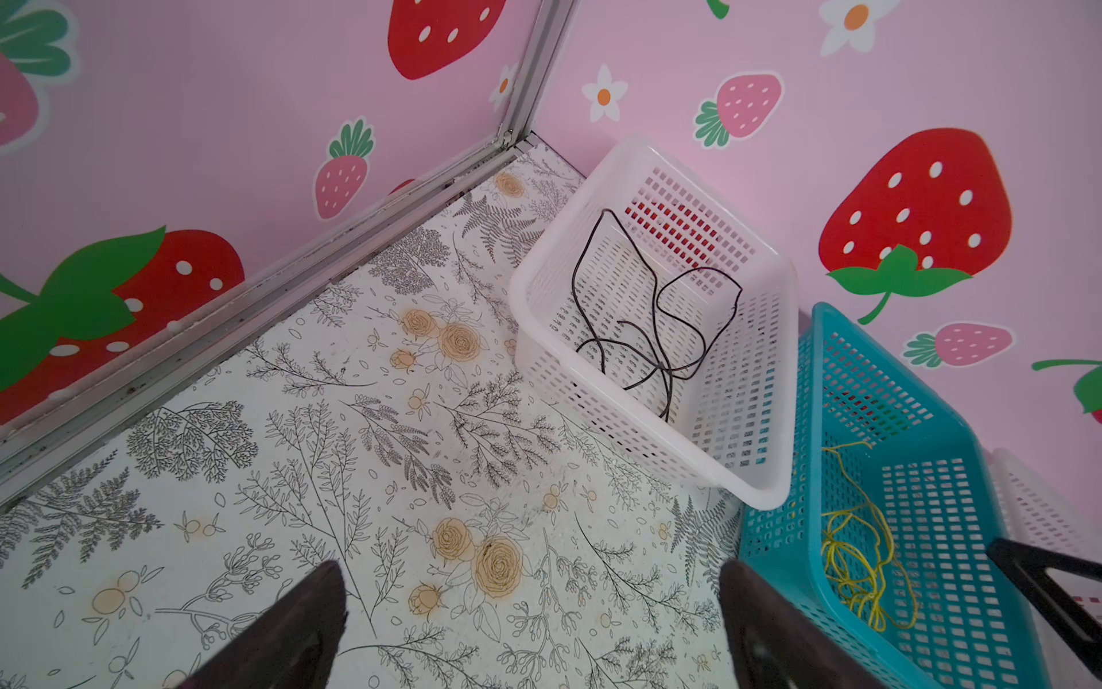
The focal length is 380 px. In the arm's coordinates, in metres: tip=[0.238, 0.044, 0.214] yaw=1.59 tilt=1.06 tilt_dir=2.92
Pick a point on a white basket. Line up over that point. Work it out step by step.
White basket: pixel (732, 410)
Where the gripper would land: (408, 606)
Gap right in the picture: about 0.280 m
Gap up in the picture: about 0.155 m
Picture right, in the arm's axes = (cos(yaw), sin(yaw)) = (cos(1.59), sin(1.59)) = (-0.019, 1.000)
Picture up, in the arm's axes = (-sin(yaw), cos(yaw)) = (-1.000, -0.019)
Move = gap right * picture right + gap up * picture up = 0.280 * (-0.019, 1.000) + 0.155 * (-1.000, -0.019) = (-0.160, 0.277) m
Target = tip + move = (0.238, 0.044) + (-0.160, 0.277) = (0.078, 0.321) m
Distance to move = sqrt((-0.160)^2 + 0.277^2) = 0.320 m
Already lined up (within 0.02 m)? 0.320 >= 0.02, so no
